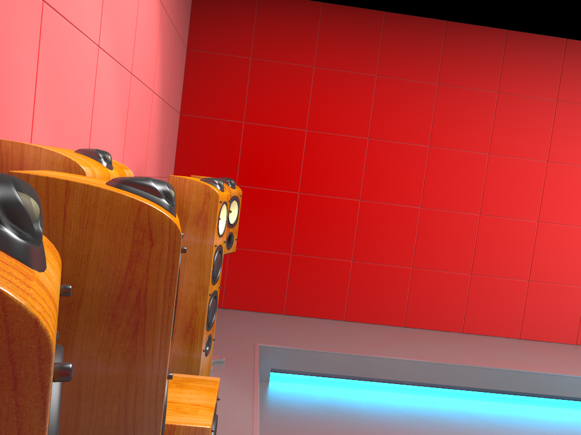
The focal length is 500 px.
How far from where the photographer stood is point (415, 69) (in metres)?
4.01

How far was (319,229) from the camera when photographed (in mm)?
4054

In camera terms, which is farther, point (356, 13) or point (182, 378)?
point (356, 13)

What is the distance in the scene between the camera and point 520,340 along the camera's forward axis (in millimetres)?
4189

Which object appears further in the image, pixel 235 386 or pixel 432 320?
pixel 432 320

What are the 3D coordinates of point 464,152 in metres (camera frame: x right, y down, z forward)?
(1.42, -0.53, 4.08)

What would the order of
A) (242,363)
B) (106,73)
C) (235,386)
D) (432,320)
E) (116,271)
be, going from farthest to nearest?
(432,320)
(242,363)
(235,386)
(106,73)
(116,271)

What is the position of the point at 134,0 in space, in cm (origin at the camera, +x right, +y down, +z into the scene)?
(-72, -101, 233)

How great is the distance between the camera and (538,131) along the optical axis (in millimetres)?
4107

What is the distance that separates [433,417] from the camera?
3091mm

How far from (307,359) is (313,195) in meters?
1.33

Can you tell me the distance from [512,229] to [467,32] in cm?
164

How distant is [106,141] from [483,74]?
311cm

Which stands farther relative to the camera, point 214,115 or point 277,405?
point 214,115

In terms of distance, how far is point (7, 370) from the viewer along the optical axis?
220mm

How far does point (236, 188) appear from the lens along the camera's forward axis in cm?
280

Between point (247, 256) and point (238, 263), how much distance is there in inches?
3.6

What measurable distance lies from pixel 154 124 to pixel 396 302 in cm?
238

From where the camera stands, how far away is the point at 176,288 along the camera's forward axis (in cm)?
74

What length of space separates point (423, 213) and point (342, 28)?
161cm

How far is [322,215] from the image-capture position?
405 centimetres

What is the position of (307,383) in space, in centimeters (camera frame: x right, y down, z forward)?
(11, 112, 338)

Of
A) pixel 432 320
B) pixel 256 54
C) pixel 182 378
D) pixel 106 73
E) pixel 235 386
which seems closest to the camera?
pixel 182 378
